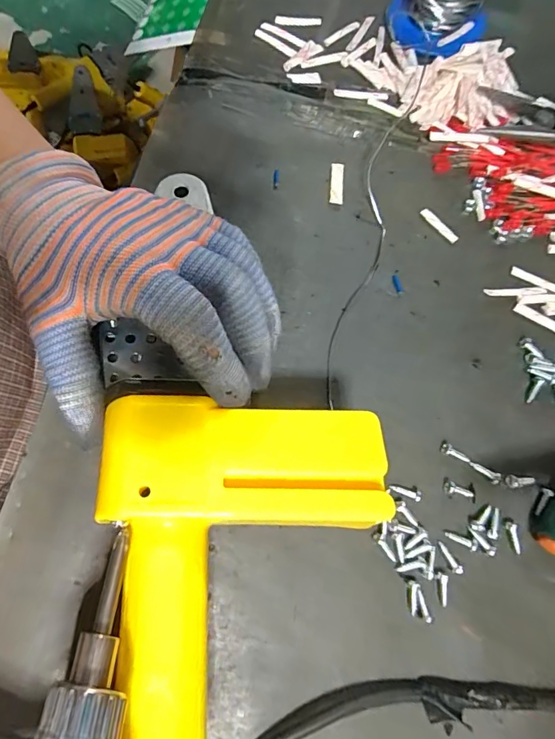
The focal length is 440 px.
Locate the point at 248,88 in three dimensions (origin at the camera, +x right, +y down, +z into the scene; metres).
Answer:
(-0.022, -0.187, 0.282)

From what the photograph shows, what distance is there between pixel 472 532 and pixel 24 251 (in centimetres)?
24.5

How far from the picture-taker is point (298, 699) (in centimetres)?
20.0

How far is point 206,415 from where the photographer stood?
17.5 centimetres

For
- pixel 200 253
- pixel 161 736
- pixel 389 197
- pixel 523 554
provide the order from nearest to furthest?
1. pixel 161 736
2. pixel 200 253
3. pixel 523 554
4. pixel 389 197

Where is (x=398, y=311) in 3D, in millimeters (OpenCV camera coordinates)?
(62, -33, 258)

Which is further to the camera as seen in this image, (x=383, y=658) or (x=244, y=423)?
(x=383, y=658)

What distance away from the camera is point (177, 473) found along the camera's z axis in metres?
0.164

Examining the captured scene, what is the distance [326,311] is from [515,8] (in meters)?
0.279

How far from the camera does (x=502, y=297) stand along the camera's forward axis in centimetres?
27.0

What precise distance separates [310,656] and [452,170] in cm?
27.7

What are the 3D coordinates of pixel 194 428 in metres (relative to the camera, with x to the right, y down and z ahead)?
(-0.035, 0.023, 0.172)

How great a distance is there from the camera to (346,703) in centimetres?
20.3

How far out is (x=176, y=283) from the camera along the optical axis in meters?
0.159

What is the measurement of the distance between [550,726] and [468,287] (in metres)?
0.204

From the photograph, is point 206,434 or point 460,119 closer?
point 206,434

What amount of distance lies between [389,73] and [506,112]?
0.249 ft

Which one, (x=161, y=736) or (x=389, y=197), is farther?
(x=389, y=197)

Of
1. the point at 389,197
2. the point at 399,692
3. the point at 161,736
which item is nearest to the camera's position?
the point at 161,736

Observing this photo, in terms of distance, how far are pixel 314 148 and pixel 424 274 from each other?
4.09 inches

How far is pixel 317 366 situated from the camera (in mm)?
242

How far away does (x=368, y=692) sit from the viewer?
0.208 m

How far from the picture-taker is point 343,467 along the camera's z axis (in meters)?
0.176
